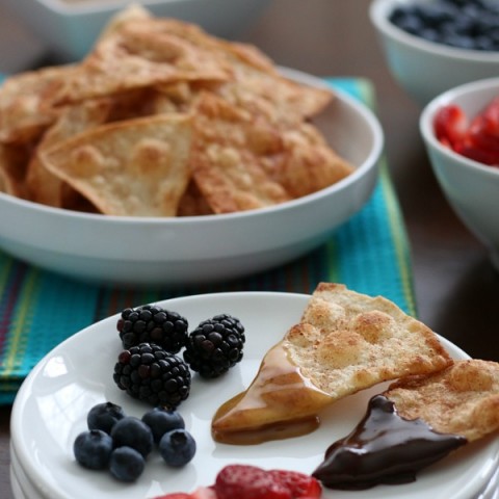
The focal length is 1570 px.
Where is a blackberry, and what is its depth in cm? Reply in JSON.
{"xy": [153, 375], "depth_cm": 51.6}
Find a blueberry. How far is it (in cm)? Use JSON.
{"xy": [93, 449], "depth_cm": 48.5}
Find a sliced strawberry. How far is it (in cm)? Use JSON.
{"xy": [450, 125], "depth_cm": 69.5}
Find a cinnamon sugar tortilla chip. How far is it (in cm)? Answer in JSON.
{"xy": [331, 360], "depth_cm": 51.9}
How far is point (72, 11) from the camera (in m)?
0.905
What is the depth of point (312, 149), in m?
0.700
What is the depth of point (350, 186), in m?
0.668
